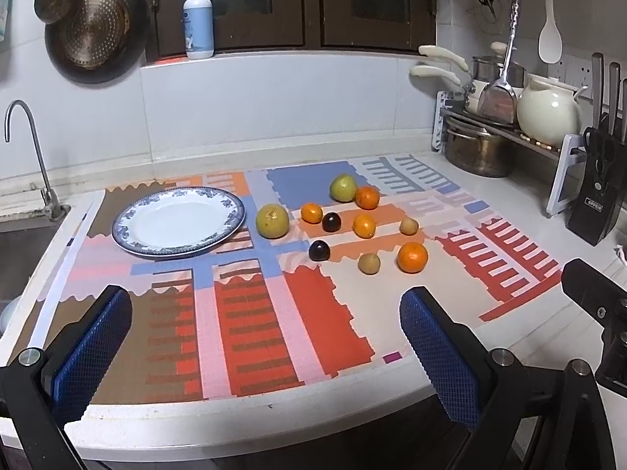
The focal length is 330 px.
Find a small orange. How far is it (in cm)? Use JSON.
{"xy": [412, 260], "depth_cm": 36.6}
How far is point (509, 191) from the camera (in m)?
0.57
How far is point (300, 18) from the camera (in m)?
0.67
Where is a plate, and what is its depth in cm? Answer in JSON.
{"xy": [179, 222], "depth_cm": 51.1}
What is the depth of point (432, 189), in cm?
58.9
